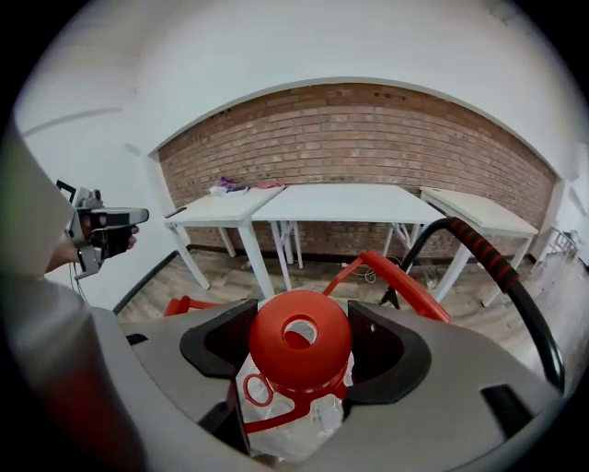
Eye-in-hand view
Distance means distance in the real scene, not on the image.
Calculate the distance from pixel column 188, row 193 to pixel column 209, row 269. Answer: 0.903 m
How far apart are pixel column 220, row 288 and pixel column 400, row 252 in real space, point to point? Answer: 1.705 m
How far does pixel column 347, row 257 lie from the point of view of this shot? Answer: 1.260 m
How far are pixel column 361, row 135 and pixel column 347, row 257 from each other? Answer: 1.002 m
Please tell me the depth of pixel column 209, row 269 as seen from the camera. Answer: 1.383 m
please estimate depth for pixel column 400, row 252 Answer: 1.115 m
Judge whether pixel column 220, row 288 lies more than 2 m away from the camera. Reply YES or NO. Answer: NO
